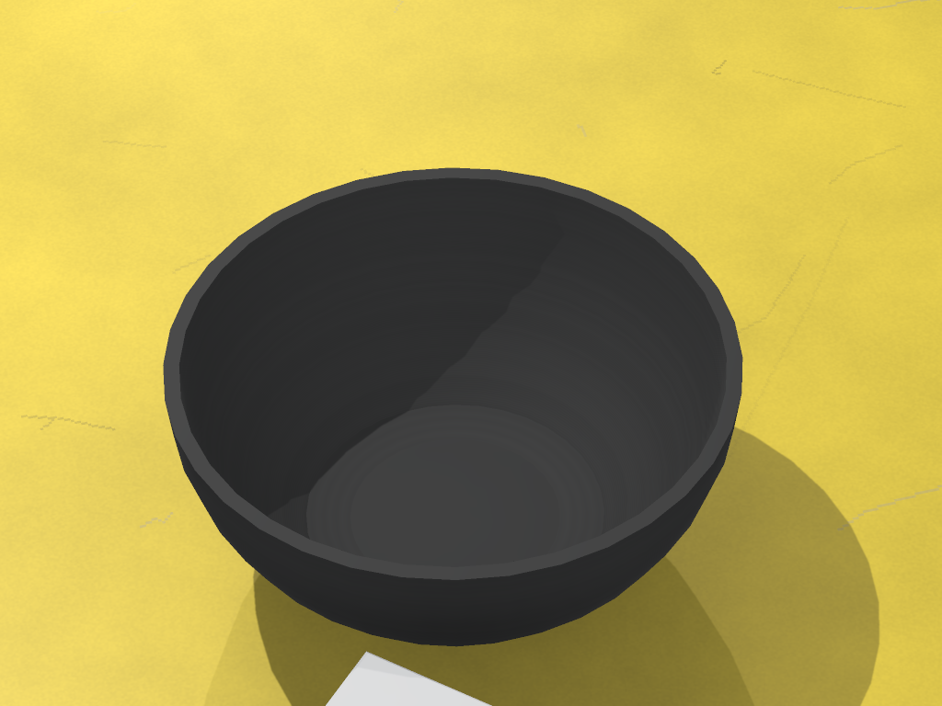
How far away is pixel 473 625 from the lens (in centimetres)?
58.5

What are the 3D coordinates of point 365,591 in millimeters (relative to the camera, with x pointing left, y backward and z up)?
(19, -579, -42)

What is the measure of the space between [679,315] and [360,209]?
6.7 cm

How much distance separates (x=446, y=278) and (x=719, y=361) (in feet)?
0.23

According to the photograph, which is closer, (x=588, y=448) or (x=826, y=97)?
(x=588, y=448)

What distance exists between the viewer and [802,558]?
63.7cm

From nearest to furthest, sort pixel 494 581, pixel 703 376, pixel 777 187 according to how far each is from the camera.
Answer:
pixel 494 581, pixel 703 376, pixel 777 187

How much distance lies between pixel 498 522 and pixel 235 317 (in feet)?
0.21

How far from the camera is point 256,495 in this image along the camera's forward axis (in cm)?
63.1

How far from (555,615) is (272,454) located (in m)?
0.08

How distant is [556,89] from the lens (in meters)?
0.74

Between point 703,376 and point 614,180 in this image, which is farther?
point 614,180

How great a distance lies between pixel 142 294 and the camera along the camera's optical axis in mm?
691

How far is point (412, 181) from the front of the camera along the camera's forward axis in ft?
2.12

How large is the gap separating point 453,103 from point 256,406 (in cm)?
12.0

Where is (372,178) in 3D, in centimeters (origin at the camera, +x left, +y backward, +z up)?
(2.0, -64.6, 3.4)

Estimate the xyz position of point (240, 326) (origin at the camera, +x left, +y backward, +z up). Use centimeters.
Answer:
(4.5, -63.8, 0.5)

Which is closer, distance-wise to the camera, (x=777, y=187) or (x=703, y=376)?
(x=703, y=376)

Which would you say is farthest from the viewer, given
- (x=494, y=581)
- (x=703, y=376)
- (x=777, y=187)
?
(x=777, y=187)

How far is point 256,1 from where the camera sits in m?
0.76

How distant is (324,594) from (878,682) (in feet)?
0.36

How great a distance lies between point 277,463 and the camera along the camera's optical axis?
641 millimetres

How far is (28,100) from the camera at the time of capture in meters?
0.73
